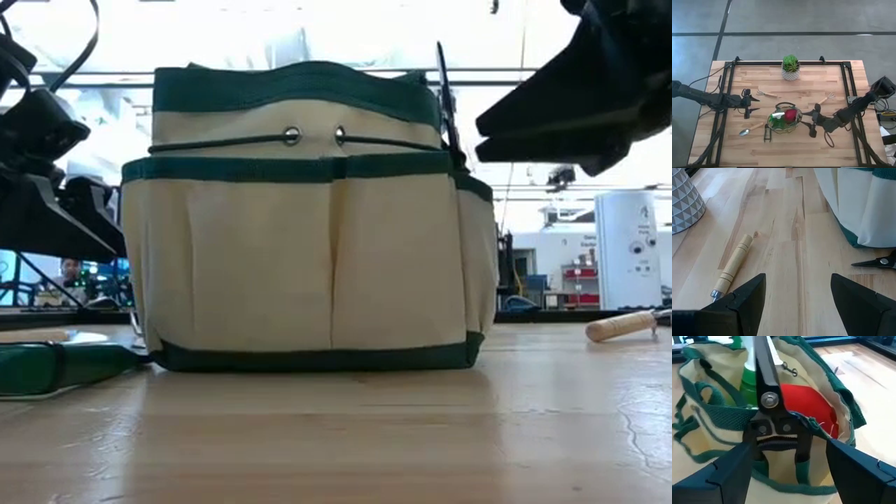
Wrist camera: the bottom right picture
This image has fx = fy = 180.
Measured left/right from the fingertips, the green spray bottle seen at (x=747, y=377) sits 4 cm left.
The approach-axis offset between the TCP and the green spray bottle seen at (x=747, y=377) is 11 cm.
